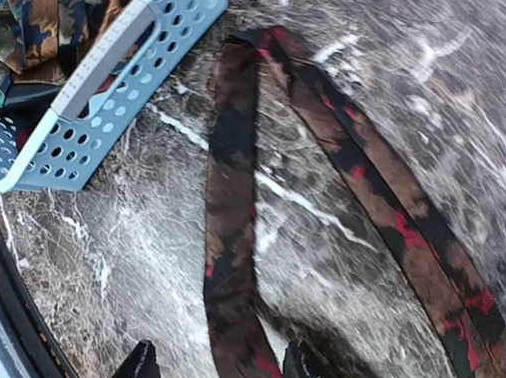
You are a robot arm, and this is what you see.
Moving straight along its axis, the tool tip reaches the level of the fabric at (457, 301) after 0.057 metres.
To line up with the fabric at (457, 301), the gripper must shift right.
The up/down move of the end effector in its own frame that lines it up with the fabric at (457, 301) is 0.049 metres down.
